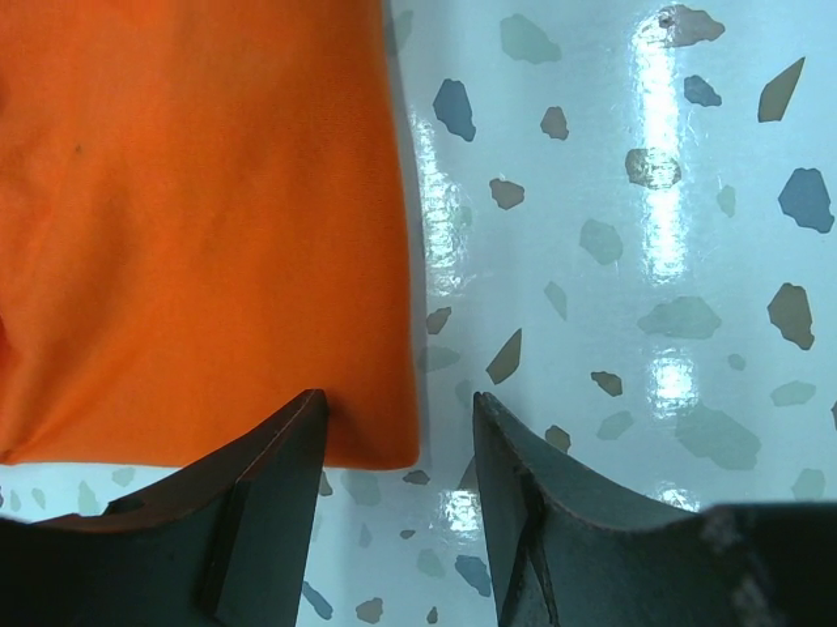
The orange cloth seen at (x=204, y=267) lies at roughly 16.3 centimeters from the camera.
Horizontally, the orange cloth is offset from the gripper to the left.
